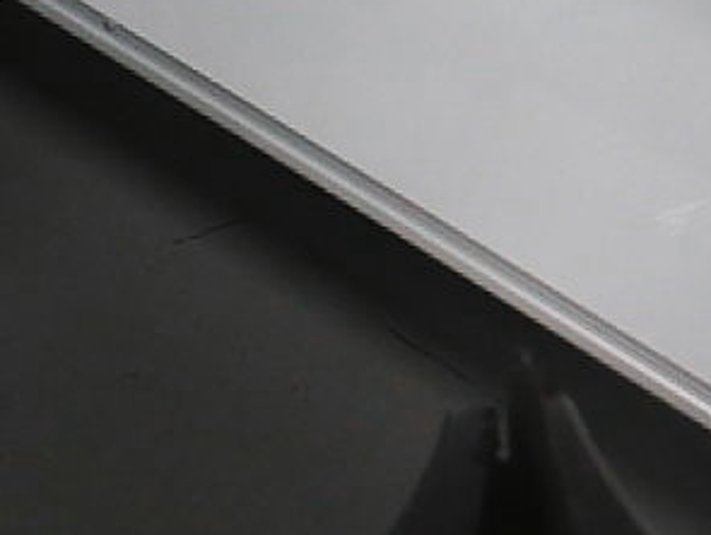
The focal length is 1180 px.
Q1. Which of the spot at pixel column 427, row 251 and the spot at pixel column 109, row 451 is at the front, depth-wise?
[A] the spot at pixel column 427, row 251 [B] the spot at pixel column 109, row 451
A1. A

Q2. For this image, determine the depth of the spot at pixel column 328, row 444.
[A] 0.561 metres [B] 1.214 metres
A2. B

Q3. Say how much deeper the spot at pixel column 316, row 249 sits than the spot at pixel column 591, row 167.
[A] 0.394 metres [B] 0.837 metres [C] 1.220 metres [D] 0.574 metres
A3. B

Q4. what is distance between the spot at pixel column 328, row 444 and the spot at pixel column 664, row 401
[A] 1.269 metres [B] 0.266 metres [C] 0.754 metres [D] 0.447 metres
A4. C

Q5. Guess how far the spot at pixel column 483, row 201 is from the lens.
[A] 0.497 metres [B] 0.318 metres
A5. A

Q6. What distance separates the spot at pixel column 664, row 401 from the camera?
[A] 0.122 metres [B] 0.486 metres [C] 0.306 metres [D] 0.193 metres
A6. B

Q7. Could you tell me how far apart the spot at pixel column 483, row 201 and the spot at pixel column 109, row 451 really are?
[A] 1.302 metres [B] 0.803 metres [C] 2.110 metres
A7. B

